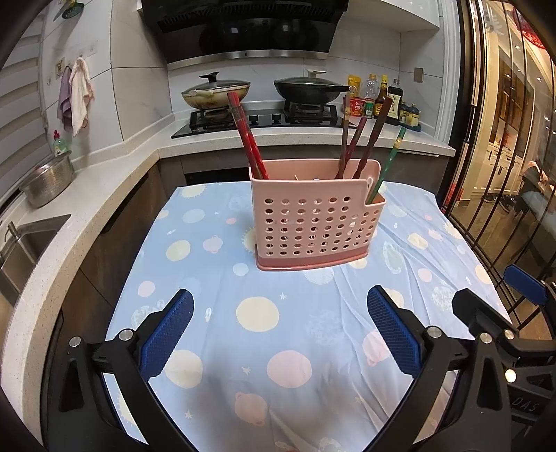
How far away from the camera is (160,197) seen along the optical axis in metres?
0.706

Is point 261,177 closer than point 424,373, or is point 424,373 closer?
point 424,373

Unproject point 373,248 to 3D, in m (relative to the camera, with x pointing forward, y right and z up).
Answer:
(0.345, 0.165, -0.040)

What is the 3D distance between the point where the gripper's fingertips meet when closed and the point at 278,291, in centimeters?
16.3

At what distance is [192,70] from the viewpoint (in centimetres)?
90.2

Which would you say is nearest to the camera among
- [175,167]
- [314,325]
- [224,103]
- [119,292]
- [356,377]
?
[356,377]

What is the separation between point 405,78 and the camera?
36.94 inches

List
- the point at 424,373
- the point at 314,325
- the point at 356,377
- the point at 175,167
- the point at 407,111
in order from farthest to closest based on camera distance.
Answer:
the point at 407,111, the point at 175,167, the point at 314,325, the point at 356,377, the point at 424,373

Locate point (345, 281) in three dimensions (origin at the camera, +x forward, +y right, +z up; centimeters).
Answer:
(29.6, 9.8, -8.1)

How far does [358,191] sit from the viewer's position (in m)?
0.242

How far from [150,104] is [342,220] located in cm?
102.1

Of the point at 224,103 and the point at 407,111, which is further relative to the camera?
the point at 407,111

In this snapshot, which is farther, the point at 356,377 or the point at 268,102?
the point at 268,102

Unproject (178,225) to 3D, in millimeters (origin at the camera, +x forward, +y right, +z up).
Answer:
(388, -195, 0)

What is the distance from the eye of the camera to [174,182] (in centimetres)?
74.0

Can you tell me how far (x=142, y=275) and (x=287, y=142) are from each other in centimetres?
59.6

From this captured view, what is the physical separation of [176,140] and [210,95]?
0.765 ft

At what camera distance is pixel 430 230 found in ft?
1.250

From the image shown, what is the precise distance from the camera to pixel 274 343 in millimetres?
225

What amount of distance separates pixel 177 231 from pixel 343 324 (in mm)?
326

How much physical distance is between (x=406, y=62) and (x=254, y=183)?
4.726ft

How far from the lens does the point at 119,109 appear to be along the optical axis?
1.742 ft

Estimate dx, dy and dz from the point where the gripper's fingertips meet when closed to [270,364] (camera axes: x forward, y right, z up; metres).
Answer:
(0.073, -0.009, -0.121)

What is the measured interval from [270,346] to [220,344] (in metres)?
0.060

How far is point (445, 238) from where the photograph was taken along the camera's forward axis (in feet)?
1.179

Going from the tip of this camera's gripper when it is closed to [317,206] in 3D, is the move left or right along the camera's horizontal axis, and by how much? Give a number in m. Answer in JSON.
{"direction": "right", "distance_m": 0.046}

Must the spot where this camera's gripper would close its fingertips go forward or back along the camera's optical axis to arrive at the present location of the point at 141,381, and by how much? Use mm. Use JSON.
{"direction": "back", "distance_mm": 89}
